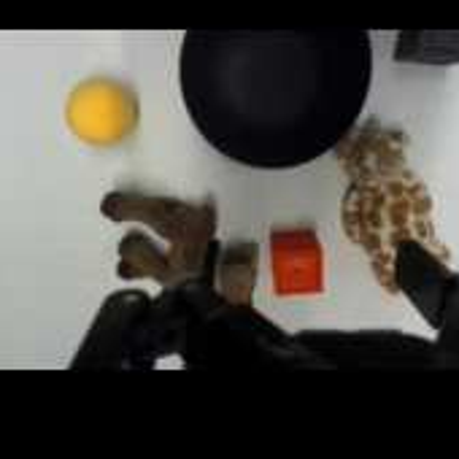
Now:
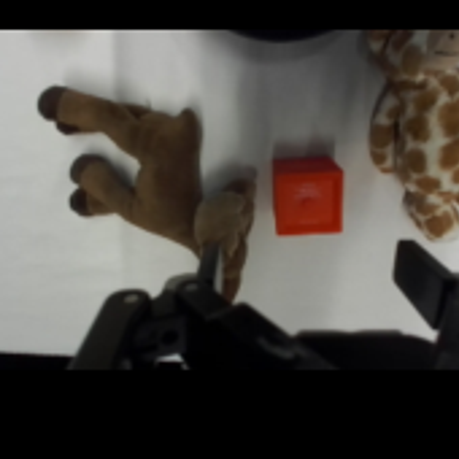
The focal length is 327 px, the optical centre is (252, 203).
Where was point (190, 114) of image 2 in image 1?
[209, 208]
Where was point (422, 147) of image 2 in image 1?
[377, 232]
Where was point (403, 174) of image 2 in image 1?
[367, 248]
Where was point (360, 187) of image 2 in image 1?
[337, 253]
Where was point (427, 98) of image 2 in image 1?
[379, 198]
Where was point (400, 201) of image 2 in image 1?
[368, 265]
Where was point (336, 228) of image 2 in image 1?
[319, 289]
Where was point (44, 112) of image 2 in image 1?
[105, 211]
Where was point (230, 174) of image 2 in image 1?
[238, 244]
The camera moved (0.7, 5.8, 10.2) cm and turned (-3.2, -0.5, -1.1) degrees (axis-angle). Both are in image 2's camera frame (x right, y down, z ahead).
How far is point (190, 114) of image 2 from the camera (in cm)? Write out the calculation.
In image 1: (209, 208)
Lens distortion: small
Without the rotation = (209, 208) rotated by (3.2, 0.5, 1.1) degrees = (212, 189)
Parallax in y = 189 - 114 = 75 px
Pixels from centre = 189 - 203 = -14 px
Depth = (focal length * move down - pixels from centre * move ahead) / parallax = (327 * 5.8 - (-14) * 10.2) / 75 = (1896.6 - (-142.8)) / 75 = 2039.4 / 75 = 27.2 cm
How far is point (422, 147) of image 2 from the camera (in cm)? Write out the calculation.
In image 1: (377, 232)
Lens distortion: small
Without the rotation = (377, 232) rotated by (3.2, 0.5, 1.1) degrees = (379, 216)
Parallax in y = 216 - 147 = 69 px
Pixels from centre = 216 - 203 = 13 px
Depth = (focal length * move down - pixels from centre * move ahead) / parallax = (327 * 5.8 - 13 * 10.2) / 69 = (1896.6 - 132.6) / 69 = 1764 / 69 = 25.6 cm
